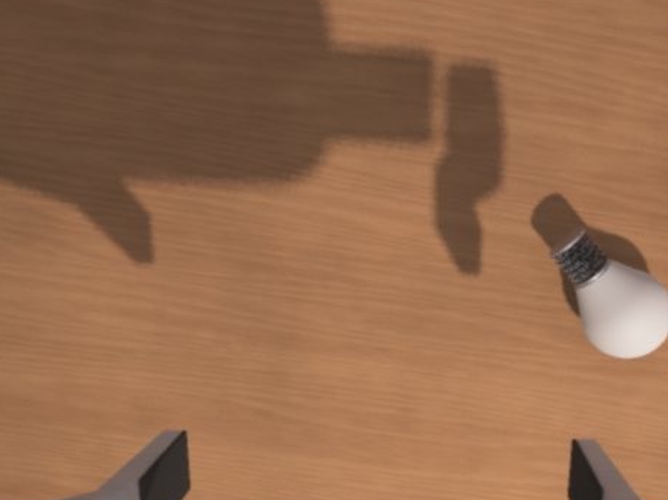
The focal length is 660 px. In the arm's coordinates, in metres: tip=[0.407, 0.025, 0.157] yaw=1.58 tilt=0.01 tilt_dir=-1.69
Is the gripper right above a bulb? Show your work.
Bulb: pixel (614, 298)
Going straight down, the gripper lands at: (397, 367)
Offset right in the picture ~ 0.067 m
Offset up in the picture ~ 0.031 m
Picture right, in the arm's axes = (cos(yaw), sin(yaw)) = (cos(1.58), sin(1.58)) = (-0.009, 1.000)
Picture up, in the arm's axes = (-sin(yaw), cos(yaw)) = (-1.000, -0.009)
Move = offset right * picture right + offset up * picture up = 0.067 * (-0.009, 1.000) + 0.031 * (-1.000, -0.009) = (-0.032, 0.067) m
New position = tip + move = (0.407, 0.025) + (-0.032, 0.067) = (0.375, 0.092) m
Distance to move = sqrt((-0.032)**2 + 0.067**2) = 0.074 m
Lined up (within 0.02 m)? 0.074 >= 0.02, so no
